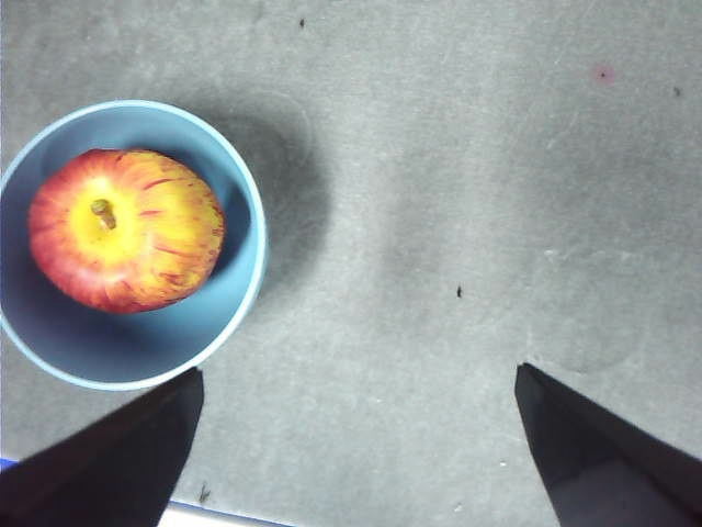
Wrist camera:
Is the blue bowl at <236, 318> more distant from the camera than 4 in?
Yes

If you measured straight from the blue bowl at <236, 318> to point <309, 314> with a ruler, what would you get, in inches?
2.4 in

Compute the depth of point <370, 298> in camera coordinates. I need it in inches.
9.9 in

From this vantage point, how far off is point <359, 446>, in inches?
9.6 in

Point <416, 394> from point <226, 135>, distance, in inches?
6.6 in

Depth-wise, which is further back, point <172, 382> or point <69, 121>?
Point <69, 121>

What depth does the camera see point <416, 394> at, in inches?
9.7 in

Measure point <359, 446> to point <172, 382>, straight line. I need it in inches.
6.1 in

